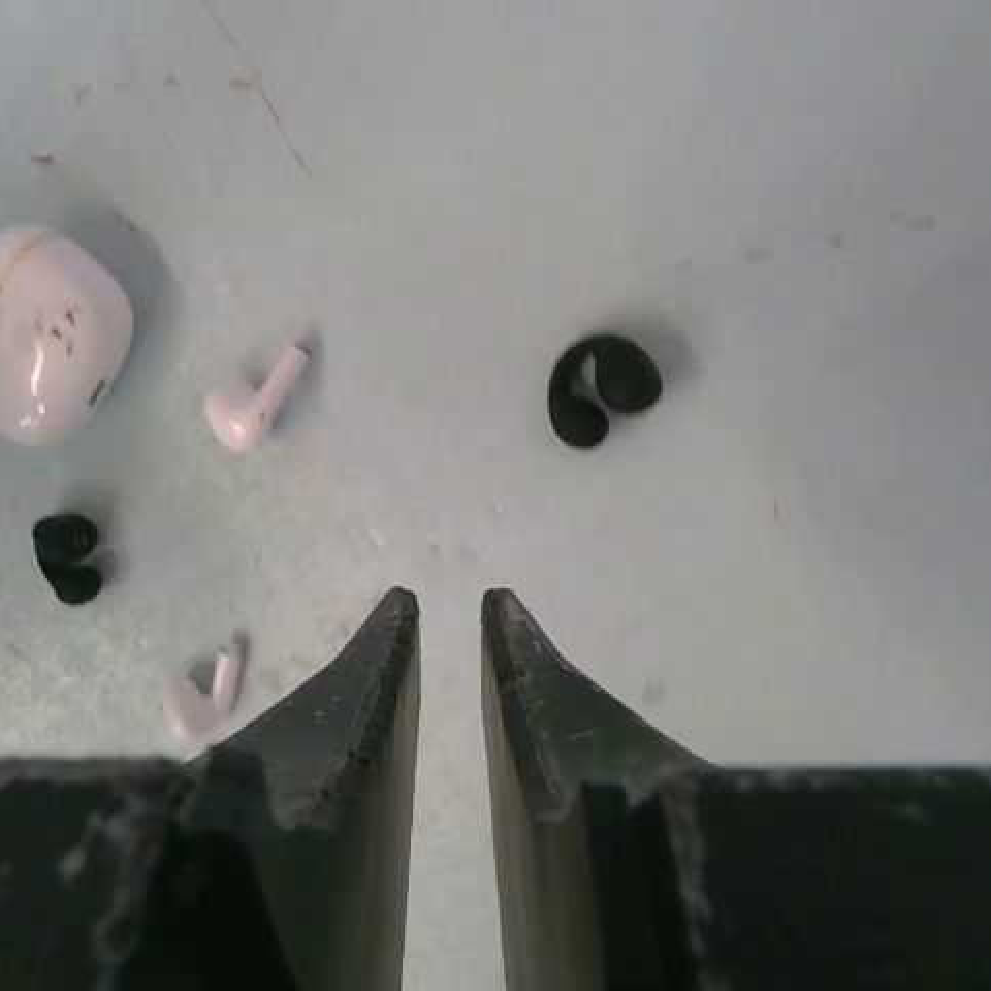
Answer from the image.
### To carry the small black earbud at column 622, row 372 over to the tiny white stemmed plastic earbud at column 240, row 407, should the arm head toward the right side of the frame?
no

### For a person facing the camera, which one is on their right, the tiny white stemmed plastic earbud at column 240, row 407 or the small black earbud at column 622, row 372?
the tiny white stemmed plastic earbud

